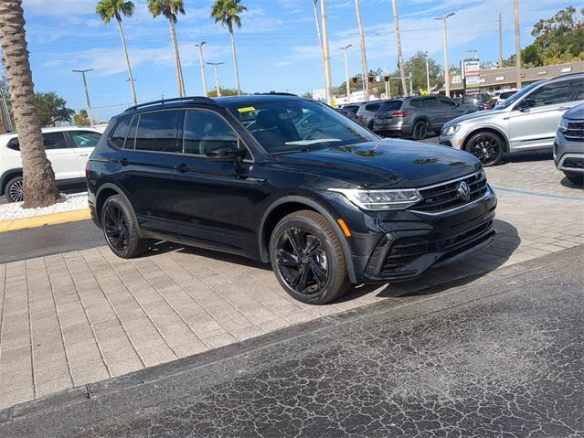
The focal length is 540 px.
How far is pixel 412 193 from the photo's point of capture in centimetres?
403

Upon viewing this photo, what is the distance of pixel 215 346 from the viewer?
3953 millimetres

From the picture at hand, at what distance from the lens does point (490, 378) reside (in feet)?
10.4

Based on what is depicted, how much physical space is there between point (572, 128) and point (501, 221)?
215 centimetres

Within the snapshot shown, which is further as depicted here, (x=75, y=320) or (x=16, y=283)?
(x=16, y=283)

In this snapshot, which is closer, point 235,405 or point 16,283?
point 235,405

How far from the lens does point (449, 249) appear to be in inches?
167

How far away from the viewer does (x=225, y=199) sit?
501cm

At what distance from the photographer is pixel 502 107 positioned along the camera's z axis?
11285mm

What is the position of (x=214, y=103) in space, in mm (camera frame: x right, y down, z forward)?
(-771, -1142, 5312)

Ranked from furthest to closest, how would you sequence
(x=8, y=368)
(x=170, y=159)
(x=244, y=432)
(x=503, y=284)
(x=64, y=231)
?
(x=64, y=231) → (x=170, y=159) → (x=503, y=284) → (x=8, y=368) → (x=244, y=432)

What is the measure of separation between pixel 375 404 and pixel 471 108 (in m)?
20.0

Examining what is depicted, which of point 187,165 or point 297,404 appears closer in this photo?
point 297,404

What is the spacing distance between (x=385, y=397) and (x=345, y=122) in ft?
11.0

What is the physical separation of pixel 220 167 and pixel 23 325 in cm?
225

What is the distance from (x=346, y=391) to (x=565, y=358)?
1.38m

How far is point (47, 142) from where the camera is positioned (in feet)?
41.6

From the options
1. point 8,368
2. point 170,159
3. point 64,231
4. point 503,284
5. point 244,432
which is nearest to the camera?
point 244,432

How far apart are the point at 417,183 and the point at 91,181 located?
448 centimetres

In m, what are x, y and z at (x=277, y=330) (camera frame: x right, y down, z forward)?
(-0.11, 0.86, 4.12)

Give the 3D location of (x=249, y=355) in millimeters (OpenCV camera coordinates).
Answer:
(-301, 954, 3754)

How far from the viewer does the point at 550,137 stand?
10755 mm

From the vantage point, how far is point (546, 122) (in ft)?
35.3
